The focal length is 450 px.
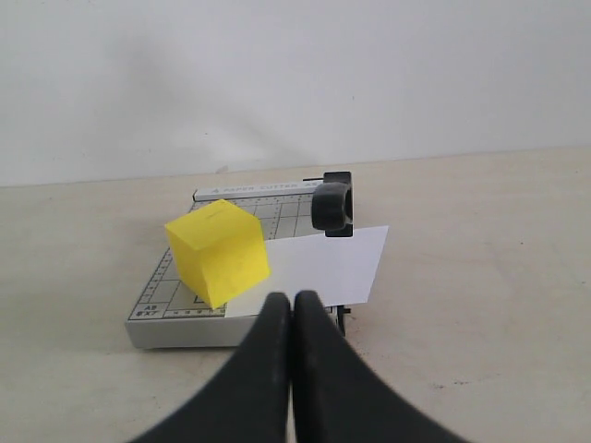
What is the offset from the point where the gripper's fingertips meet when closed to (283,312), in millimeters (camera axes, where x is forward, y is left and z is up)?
(-18, 2, 7)

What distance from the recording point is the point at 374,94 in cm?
63.3

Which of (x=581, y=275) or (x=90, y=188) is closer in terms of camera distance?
(x=581, y=275)

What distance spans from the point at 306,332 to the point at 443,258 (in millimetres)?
400

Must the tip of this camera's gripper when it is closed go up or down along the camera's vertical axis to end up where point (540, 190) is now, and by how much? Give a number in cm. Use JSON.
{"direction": "up", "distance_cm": 4.6}

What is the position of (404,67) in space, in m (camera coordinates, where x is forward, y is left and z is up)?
(0.609, -0.148, 0.180)

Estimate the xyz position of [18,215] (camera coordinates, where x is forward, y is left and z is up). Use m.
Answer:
(0.689, 0.412, -0.019)

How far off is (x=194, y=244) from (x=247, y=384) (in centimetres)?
29.6

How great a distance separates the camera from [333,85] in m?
0.633

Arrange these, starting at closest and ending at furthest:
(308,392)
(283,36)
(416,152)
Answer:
1. (308,392)
2. (283,36)
3. (416,152)

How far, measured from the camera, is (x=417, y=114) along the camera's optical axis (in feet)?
2.104

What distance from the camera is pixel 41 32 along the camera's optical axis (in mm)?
644

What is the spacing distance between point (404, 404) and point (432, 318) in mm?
346

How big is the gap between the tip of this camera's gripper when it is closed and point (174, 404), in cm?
27.8

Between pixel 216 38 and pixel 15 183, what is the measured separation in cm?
45.1

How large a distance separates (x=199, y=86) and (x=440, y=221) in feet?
1.252

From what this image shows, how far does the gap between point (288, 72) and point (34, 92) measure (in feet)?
1.277

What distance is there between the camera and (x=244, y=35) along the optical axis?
61.2 centimetres

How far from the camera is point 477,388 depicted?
1.082 ft

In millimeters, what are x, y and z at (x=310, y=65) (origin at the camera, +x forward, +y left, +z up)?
(622, -23, 188)

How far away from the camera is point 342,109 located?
64.9cm

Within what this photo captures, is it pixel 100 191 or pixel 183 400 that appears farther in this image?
pixel 100 191

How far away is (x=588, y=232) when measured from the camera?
471 mm

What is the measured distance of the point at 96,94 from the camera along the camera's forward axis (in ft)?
2.240

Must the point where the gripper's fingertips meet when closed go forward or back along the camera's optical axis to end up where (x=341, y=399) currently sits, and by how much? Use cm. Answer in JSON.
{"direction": "back", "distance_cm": 5.0}

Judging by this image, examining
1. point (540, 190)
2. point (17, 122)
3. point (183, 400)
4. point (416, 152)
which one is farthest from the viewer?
point (17, 122)

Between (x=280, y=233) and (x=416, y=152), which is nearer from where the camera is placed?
(x=280, y=233)
